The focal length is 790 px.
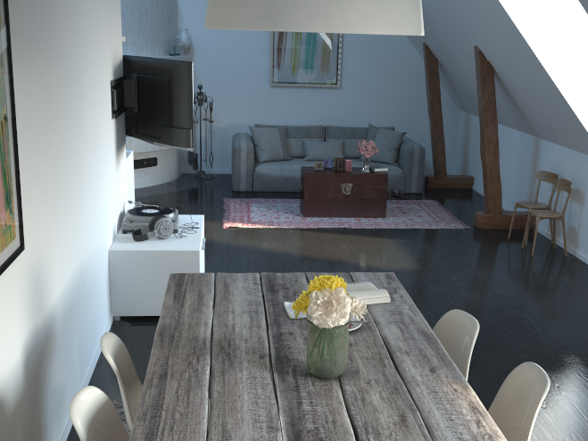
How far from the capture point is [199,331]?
317 cm

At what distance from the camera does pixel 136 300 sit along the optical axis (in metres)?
5.42

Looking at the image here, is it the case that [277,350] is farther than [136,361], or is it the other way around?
[136,361]

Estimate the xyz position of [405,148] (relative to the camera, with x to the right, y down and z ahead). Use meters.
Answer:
(1.42, -0.91, 10.07)

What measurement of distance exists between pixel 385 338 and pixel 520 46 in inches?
172

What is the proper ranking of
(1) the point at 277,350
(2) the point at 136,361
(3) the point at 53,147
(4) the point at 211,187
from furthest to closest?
(4) the point at 211,187
(2) the point at 136,361
(3) the point at 53,147
(1) the point at 277,350

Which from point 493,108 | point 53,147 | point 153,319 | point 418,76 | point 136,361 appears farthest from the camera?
point 418,76

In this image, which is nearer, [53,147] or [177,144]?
[53,147]

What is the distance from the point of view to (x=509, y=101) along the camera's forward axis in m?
8.36

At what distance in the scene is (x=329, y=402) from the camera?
2.58 m

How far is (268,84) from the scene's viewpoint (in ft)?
35.9

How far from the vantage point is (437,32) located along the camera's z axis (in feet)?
29.9

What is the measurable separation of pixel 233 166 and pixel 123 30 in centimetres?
204

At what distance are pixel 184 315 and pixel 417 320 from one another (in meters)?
0.99

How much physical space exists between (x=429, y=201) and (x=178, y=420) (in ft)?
24.6

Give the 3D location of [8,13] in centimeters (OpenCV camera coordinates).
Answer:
(-99, -72, 283)

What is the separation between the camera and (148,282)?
540 cm

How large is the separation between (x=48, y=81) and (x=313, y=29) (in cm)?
179

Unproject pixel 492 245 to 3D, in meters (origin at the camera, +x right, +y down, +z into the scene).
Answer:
(1.94, 0.25, 7.68)

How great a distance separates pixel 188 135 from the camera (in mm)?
5724

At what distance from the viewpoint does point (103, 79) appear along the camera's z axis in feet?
17.0

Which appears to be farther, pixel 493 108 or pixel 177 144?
pixel 493 108

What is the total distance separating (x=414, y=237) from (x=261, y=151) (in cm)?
293
